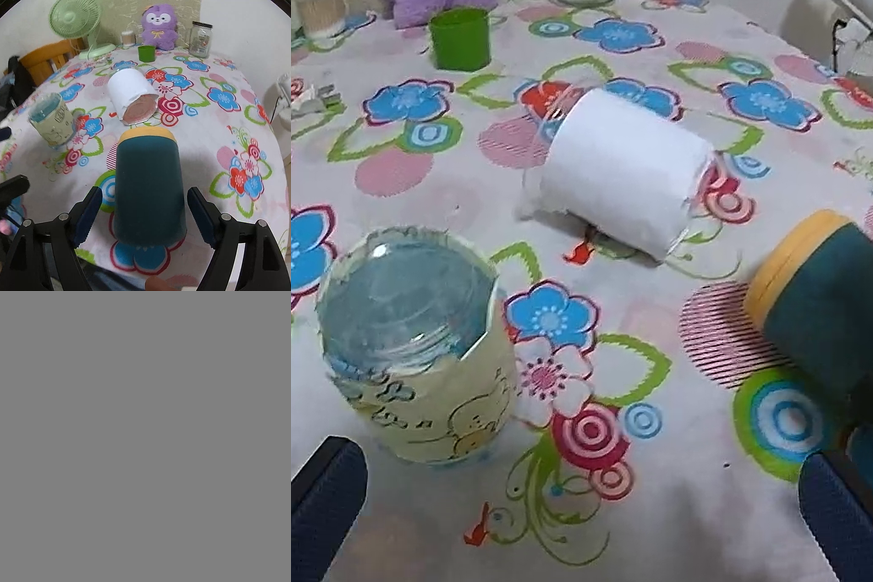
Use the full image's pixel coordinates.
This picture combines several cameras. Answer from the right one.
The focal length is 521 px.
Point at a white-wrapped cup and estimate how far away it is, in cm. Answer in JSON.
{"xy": [624, 174], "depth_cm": 22.7}
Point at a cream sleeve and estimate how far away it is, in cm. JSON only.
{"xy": [418, 347], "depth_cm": 14.4}
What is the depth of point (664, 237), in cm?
23.1
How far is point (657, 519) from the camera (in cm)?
17.7
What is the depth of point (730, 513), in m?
0.18
